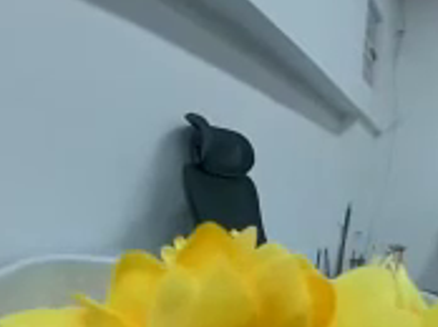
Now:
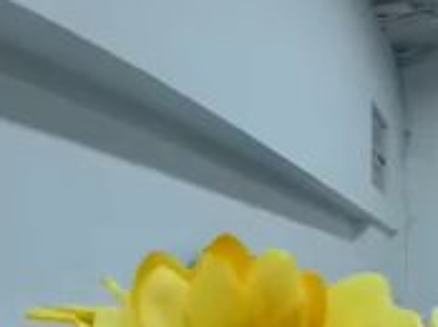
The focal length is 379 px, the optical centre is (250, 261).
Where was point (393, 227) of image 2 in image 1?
[380, 127]
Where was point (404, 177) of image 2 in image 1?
[394, 76]
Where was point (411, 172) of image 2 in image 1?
[402, 72]
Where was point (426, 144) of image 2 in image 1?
[420, 45]
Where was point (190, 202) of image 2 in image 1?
[173, 66]
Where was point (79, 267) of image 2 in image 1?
[51, 125]
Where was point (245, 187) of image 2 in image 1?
[232, 59]
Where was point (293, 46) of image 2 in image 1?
out of view
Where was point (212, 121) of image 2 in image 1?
out of view
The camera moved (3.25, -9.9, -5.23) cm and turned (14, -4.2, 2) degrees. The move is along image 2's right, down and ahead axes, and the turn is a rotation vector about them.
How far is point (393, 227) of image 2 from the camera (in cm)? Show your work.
Same point in image 1: (380, 127)
Lens distortion: too large to triangulate
Depth by eye ≈ 264.6 cm
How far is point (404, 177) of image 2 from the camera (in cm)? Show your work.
Same point in image 1: (394, 76)
Lens distortion: too large to triangulate
Depth by eye ≈ 280.7 cm
